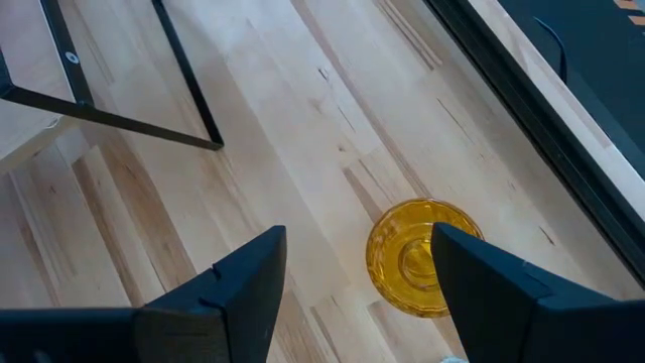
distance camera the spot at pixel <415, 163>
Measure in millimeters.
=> 278 millimeters
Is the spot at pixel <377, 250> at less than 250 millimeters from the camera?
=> Yes
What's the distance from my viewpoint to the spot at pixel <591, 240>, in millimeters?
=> 242 millimeters
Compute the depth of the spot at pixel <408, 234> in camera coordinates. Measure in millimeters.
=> 189 millimeters
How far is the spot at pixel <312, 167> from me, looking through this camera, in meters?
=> 0.301 meters
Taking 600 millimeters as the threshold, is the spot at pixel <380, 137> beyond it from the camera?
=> No
